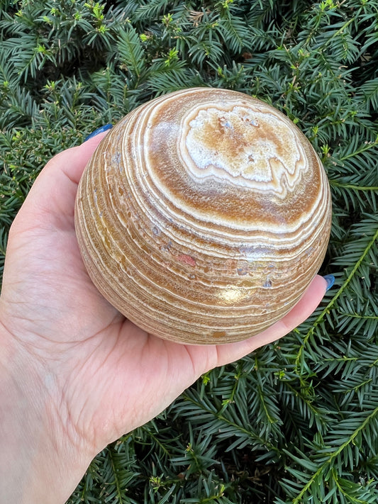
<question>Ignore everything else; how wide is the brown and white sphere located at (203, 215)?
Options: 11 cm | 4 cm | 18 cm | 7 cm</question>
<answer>11 cm</answer>
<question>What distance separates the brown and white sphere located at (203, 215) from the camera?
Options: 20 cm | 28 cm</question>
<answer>28 cm</answer>
